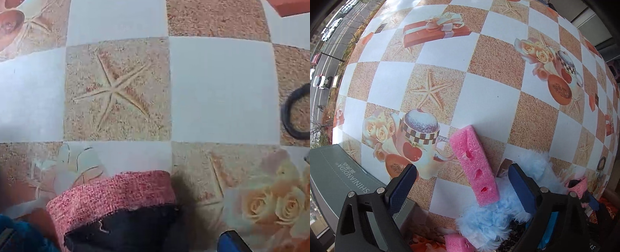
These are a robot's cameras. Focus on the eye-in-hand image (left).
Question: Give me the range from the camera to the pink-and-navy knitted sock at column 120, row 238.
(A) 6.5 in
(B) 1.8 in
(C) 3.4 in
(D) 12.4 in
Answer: C

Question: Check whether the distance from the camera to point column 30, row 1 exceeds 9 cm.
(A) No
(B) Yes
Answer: B

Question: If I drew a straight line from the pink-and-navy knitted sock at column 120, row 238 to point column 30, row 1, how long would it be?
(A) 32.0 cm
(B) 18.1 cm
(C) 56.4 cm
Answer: B

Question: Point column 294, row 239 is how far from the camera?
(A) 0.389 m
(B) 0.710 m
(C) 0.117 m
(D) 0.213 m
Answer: C

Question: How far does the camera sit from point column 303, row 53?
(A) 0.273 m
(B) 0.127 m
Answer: B

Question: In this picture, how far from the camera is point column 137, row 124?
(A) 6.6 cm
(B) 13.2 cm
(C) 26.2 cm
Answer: B

